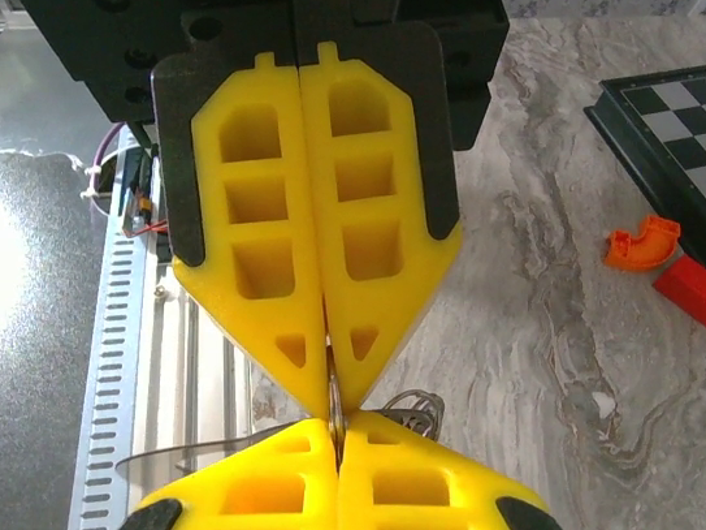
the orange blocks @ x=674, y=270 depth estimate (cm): 47
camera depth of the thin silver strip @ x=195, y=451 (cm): 38
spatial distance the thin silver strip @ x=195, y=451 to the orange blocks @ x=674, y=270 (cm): 45
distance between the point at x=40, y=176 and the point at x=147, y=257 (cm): 15
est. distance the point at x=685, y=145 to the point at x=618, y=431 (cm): 32
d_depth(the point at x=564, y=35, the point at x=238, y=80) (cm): 60
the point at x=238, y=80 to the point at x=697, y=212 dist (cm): 54
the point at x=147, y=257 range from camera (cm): 46
